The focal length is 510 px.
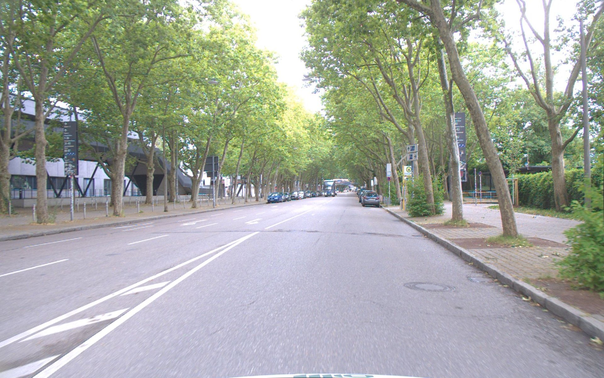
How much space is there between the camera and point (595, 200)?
7.45m

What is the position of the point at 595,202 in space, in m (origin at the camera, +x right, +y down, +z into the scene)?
(4.22, 0.23, 7.42)

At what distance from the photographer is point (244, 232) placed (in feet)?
58.9

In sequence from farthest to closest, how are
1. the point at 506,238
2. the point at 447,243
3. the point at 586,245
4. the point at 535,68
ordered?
the point at 535,68, the point at 447,243, the point at 506,238, the point at 586,245

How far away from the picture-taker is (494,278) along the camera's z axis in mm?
9553

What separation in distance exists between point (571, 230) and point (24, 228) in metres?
21.8

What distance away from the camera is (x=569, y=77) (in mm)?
29152

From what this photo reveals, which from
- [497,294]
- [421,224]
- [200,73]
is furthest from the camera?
[200,73]

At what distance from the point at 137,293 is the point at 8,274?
12.4 ft

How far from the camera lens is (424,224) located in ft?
73.7

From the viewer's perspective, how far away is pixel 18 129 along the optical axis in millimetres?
37299

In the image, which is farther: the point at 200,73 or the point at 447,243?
the point at 200,73

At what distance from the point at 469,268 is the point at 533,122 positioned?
6673 centimetres

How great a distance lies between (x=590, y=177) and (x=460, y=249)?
582 cm

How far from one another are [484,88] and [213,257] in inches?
1870

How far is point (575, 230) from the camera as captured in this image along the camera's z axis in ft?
24.1

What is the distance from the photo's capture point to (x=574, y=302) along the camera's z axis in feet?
22.3

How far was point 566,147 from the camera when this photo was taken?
2774cm

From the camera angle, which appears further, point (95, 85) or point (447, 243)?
point (95, 85)

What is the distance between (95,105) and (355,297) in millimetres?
38558

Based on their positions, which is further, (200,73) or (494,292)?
(200,73)

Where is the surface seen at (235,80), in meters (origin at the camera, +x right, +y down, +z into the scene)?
(-7.27, -10.19, 51.34)

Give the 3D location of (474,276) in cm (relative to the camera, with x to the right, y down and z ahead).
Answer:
(326, 167, 985)
